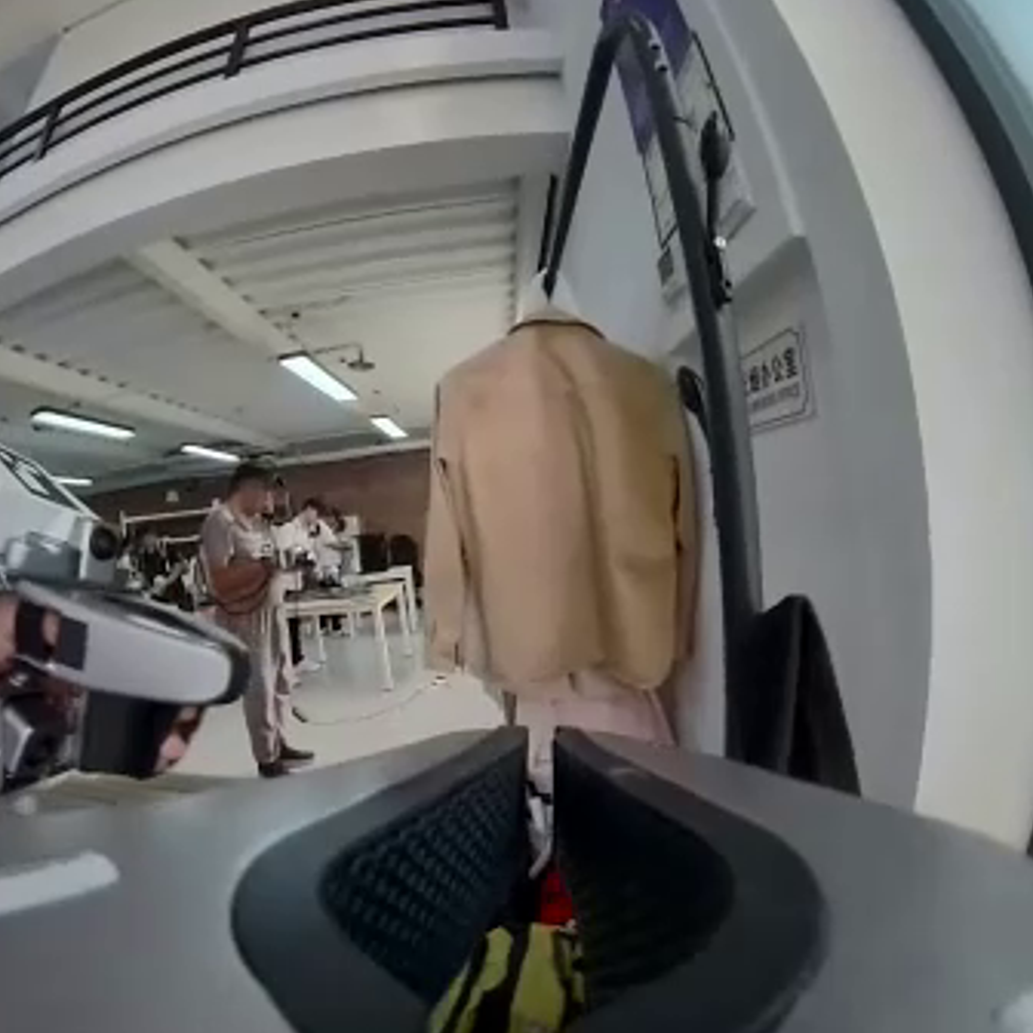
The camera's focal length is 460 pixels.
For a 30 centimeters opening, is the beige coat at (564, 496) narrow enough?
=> nope
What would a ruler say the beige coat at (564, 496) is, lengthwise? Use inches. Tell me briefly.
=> Judging from the image, the beige coat at (564, 496) is about 28.9 inches long.
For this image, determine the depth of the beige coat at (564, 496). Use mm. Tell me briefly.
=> Relative to the camera, the beige coat at (564, 496) sits at a depth of 895 millimeters.
